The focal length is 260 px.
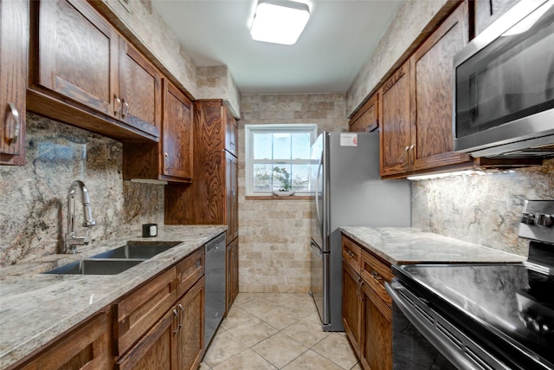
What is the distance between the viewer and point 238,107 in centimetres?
321

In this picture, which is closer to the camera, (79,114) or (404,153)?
(79,114)

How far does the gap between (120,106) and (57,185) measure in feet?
1.80

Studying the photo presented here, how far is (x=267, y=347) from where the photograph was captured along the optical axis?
2.09m

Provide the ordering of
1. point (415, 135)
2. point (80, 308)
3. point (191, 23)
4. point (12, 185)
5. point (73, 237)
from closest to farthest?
point (80, 308), point (12, 185), point (73, 237), point (415, 135), point (191, 23)

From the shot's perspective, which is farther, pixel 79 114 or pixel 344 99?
pixel 344 99

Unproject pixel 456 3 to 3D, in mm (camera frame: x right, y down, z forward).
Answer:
(898, -909, 1279)

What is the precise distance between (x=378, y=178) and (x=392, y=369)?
4.77 ft

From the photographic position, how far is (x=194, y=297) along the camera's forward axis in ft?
5.49

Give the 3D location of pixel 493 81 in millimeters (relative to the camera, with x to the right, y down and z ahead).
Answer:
(783, -375, 924)

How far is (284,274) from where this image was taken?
10.8 ft

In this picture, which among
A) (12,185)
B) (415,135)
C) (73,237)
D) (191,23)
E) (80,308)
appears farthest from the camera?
(191,23)

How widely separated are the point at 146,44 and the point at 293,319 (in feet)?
8.60

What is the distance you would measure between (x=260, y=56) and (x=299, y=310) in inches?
104

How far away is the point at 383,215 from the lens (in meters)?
2.24

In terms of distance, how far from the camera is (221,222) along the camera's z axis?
8.55 feet

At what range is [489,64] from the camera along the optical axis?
948 millimetres

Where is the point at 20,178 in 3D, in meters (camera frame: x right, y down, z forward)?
(-1.18, -0.03, 1.18)

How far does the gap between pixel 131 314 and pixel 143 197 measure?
147 centimetres

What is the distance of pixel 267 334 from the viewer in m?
2.30

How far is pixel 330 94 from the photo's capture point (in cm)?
339

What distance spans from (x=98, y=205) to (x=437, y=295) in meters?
1.94

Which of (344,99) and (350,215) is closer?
(350,215)
